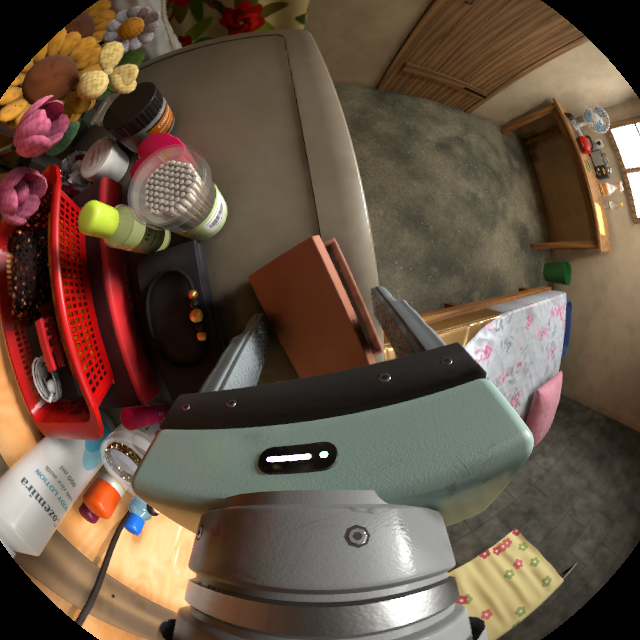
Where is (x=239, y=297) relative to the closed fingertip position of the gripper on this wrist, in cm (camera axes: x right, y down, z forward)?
(-7.3, -1.6, 2.0)

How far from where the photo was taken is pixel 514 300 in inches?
43.09

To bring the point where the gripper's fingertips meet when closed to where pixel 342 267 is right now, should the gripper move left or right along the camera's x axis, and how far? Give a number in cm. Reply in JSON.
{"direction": "right", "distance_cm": 2.0}

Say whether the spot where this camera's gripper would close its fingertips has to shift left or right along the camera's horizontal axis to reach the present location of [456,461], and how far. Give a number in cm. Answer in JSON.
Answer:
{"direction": "right", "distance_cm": 2.8}

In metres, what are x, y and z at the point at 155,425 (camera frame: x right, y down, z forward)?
(-0.174, 0.111, 0.187)

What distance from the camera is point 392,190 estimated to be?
119.1cm

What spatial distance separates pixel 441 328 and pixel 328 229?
0.863 m

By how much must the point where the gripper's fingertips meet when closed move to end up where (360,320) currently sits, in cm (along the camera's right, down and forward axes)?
(3.8, 0.5, 3.3)

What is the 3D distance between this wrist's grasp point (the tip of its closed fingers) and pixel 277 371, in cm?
7.8

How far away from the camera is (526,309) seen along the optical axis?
93.9cm

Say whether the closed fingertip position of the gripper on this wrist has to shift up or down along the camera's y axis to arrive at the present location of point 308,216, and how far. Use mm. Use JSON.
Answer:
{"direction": "up", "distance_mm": 91}

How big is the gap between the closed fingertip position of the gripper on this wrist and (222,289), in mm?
93

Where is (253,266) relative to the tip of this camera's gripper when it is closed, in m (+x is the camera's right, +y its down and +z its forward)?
(-0.060, -0.044, 0.017)

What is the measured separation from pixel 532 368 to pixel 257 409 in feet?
5.569

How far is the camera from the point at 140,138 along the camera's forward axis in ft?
0.432

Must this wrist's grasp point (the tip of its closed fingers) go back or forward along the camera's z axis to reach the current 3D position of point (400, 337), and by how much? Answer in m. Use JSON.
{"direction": "back", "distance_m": 0.076}

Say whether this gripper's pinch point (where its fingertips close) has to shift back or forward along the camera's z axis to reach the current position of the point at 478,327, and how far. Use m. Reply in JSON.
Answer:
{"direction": "forward", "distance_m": 0.704}

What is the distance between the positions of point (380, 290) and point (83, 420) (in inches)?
10.51

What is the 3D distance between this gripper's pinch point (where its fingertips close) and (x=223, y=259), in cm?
10.2

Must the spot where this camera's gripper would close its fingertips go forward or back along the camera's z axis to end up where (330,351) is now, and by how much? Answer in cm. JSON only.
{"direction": "back", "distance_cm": 2.2}
